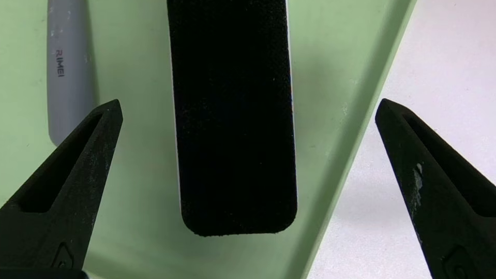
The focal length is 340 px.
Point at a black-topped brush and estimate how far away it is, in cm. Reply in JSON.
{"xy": [231, 39], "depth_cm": 15.7}
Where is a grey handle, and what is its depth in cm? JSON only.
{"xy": [64, 66], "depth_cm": 16.8}
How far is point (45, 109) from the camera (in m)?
0.192
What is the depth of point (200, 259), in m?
0.191
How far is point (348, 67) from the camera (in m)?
0.183
